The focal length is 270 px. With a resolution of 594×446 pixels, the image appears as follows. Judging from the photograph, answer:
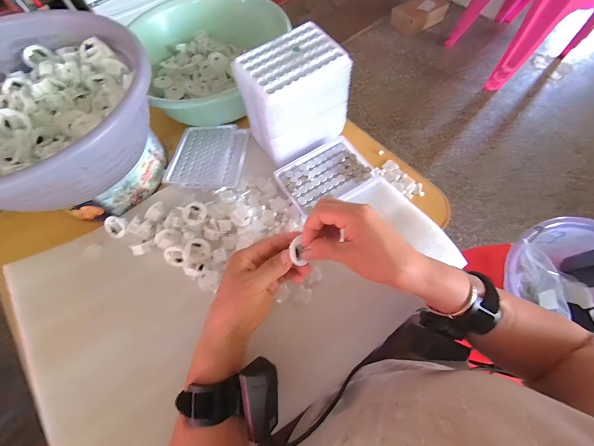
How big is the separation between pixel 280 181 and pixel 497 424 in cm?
34.1

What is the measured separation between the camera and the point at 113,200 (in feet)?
1.312

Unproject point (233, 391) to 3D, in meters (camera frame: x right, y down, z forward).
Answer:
(-0.063, 0.168, 0.267)

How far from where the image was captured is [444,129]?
4.472 ft

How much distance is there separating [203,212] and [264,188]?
99mm

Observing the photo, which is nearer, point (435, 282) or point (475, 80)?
point (435, 282)

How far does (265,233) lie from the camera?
38.2 cm

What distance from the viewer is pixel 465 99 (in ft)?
4.683

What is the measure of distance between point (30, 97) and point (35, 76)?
48mm

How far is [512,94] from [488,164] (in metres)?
0.489

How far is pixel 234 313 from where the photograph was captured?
0.900 feet

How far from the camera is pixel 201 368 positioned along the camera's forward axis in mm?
266

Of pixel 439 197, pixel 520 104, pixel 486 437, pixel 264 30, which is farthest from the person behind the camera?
pixel 520 104

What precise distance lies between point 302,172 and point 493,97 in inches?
63.18

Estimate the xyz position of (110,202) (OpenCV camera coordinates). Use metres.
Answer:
(-0.279, -0.030, 0.400)

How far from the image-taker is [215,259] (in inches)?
14.55

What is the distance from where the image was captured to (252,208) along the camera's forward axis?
40.1 centimetres

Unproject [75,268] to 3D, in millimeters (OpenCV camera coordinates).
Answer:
(-308, 63, 371)

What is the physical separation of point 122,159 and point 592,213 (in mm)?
1714

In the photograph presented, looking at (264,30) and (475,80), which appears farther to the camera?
(475,80)

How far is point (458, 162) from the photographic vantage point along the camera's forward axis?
4.165 feet

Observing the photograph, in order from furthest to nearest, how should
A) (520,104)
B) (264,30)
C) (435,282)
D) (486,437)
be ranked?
1. (520,104)
2. (264,30)
3. (435,282)
4. (486,437)
